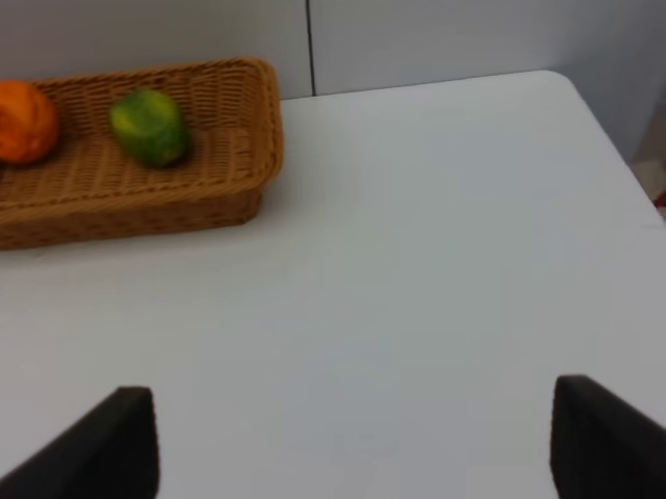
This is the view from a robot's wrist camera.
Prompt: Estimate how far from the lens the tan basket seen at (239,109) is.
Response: Approximately 62.5cm.

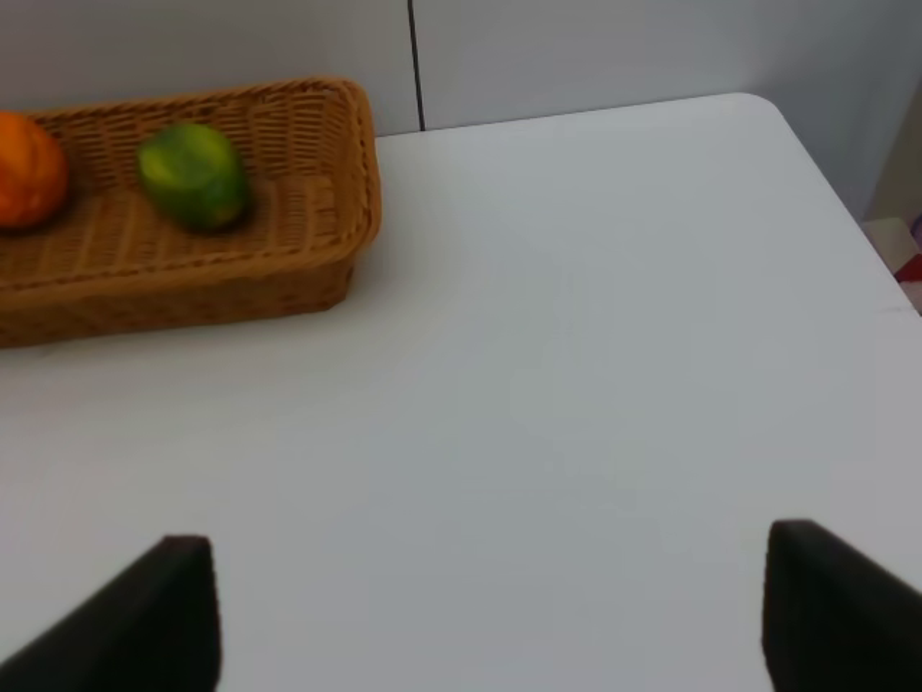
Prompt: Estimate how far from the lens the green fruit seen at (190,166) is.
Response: Approximately 54.8cm.

